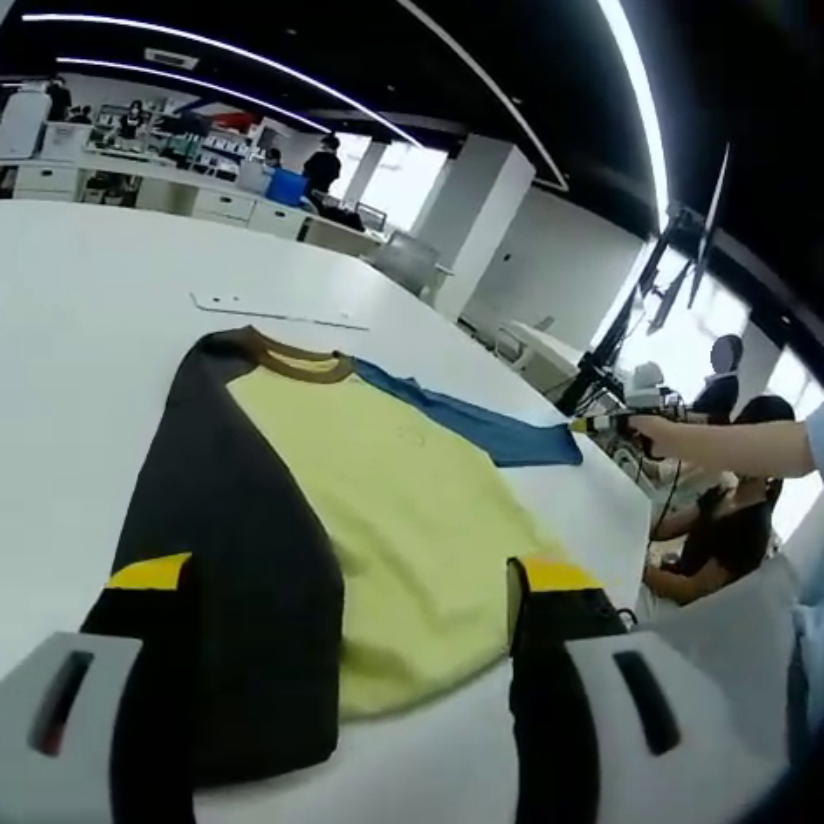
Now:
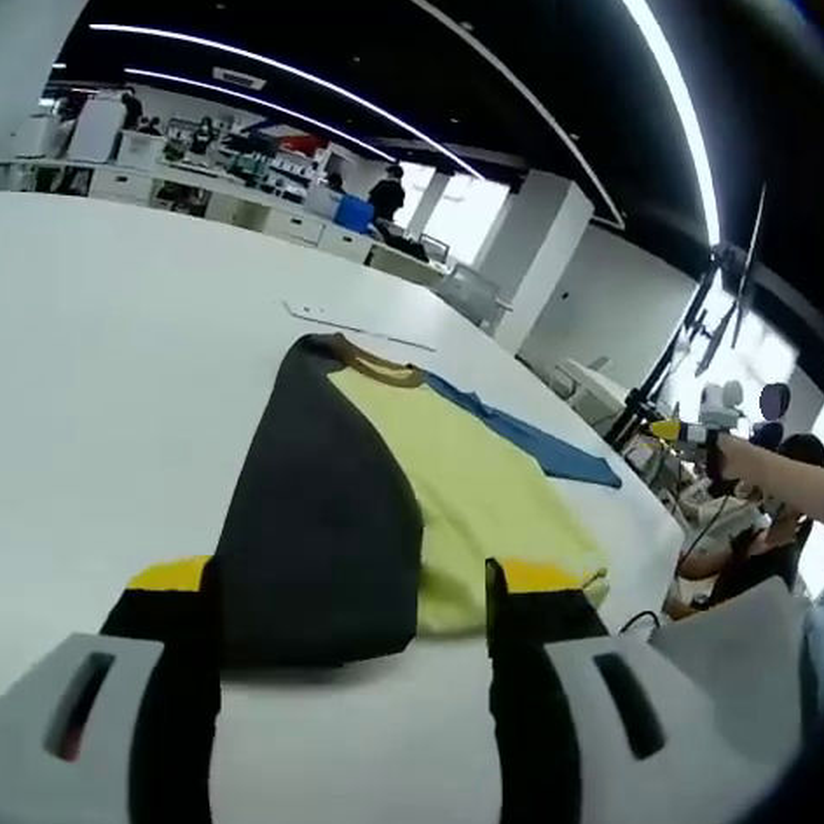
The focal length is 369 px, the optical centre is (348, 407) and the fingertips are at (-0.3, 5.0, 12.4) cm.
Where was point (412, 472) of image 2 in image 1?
[327, 500]
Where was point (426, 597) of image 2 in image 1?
[351, 676]
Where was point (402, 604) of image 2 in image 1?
[318, 701]
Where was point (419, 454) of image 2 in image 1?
[341, 471]
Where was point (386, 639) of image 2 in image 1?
[304, 751]
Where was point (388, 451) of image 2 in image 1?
[295, 484]
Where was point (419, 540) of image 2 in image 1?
[340, 601]
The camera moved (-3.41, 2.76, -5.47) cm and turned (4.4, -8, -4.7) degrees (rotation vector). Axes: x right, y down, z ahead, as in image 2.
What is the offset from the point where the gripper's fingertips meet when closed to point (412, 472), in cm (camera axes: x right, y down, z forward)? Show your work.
In image 1: (327, 500)
Lens distortion: small
Without the rotation = (327, 500) rotated by (-4.4, 8, 4.7) degrees = (370, 531)
Shift in y = 531 - 472 = 59 px
Pixels from centre = 531 - 407 = 124 px
Depth = (focal length * move down - pixels from centre * move ahead) / shift = (369 * 2.76 - 124 * (-5.47)) / 59 = (1018.44 - (-678.28)) / 59 = 1696.72 / 59 = 28.8 cm
Right of the camera: about 5.1 cm
Down from the camera: about 5.2 cm
Offset = (right, down, depth) - fingertips = (5.1, 5.2, 28.8) - (-0.3, 5.0, 12.4) = (5.4, 0.2, 16.4) cm
Between the fingers? no
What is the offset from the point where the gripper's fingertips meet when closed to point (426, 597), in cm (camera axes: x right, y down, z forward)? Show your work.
In image 1: (351, 676)
Lens distortion: too large to triangulate
Depth by eye: about 19.3 cm
Right of the camera: about 4.6 cm
Down from the camera: about 11.2 cm
Offset = (right, down, depth) - fingertips = (4.6, 11.2, 19.3) - (-0.3, 5.0, 12.4) = (4.9, 6.2, 6.9) cm
Between the fingers? no
